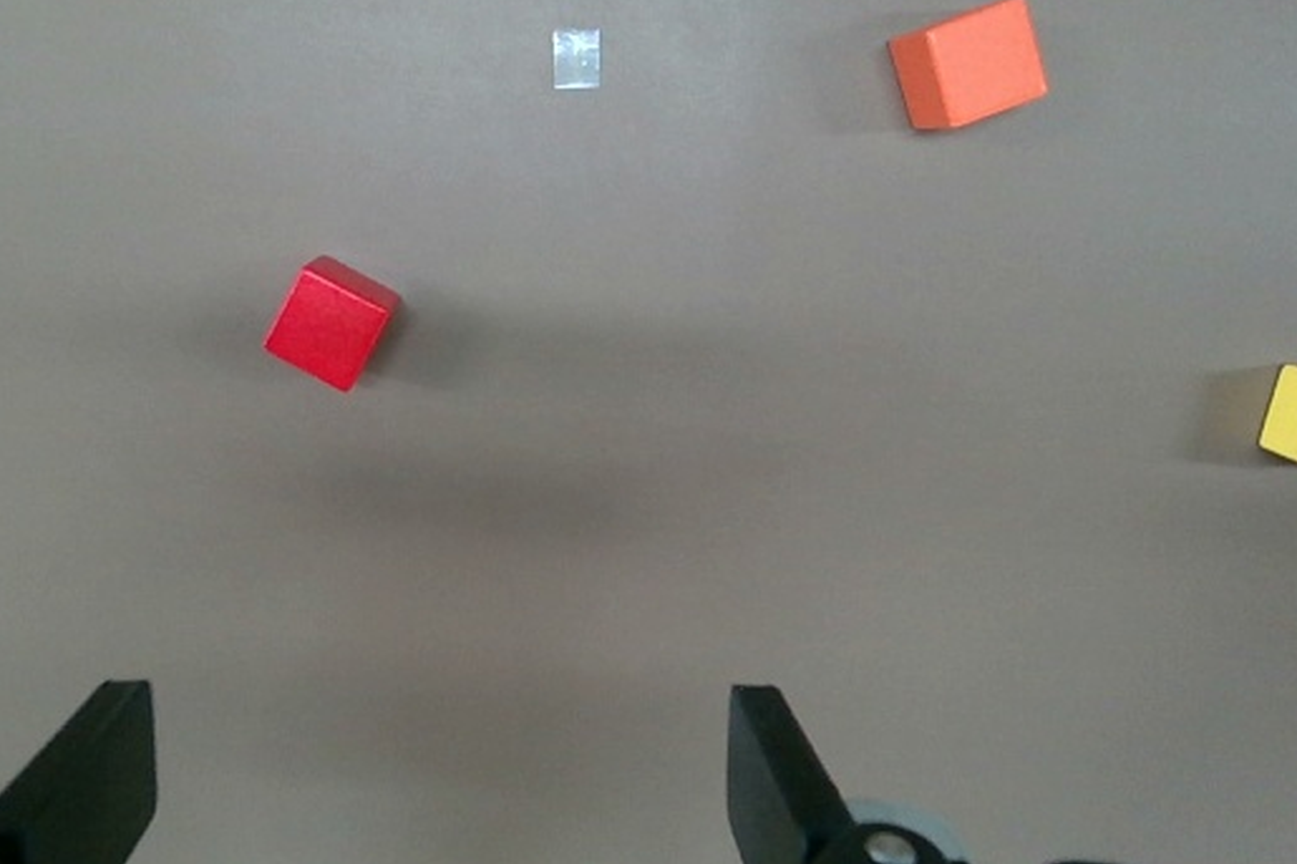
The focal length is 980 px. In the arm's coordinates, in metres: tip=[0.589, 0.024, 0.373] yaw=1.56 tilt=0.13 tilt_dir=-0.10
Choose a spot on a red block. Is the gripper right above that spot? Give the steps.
Red block: at (333, 316)
Where the gripper would land: (495, 302)
Gap right in the picture ≈ -0.081 m
Gap up in the picture ≈ 0.002 m
Picture right, in the arm's axes = (cos(yaw), sin(yaw)) = (cos(1.56), sin(1.56)) = (0.011, 1.000)
Picture up, in the arm's axes = (-sin(yaw), cos(yaw)) = (-1.000, 0.011)
Move = gap right * picture right + gap up * picture up = -0.081 * (0.011, 1.000) + 0.002 * (-1.000, 0.011) = (-0.003, -0.081) m
Goal = tip + move = (0.589, 0.024) + (-0.003, -0.081) = (0.586, -0.057) m
Length of the move = sqrt((-0.003)^2 + (-0.081)^2) = 0.081 m
Lined up (within 0.02 m)? 0.081 >= 0.02, so no
